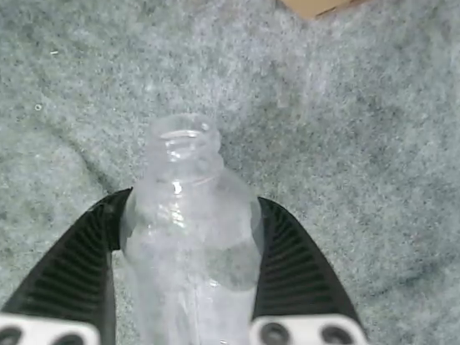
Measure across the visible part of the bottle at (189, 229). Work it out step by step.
True size ≈ 4.5 cm
Opposite edges: (120, 229), (262, 229)
Size in pixels = 262 − 120 = 142 px
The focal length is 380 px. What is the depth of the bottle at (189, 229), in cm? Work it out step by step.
Distance from the camera = focal length × true size ÷ size in pixels = 380 × 4.5 ÷ 142 = 12.0 cm
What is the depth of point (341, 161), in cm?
17.3
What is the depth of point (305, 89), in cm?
16.5
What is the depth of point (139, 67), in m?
0.16
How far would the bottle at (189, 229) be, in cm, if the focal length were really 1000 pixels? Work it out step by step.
Distance from the camera = focal length × true size ÷ size in pixels = 1000 × 4.5 ÷ 142 = 31.7 cm
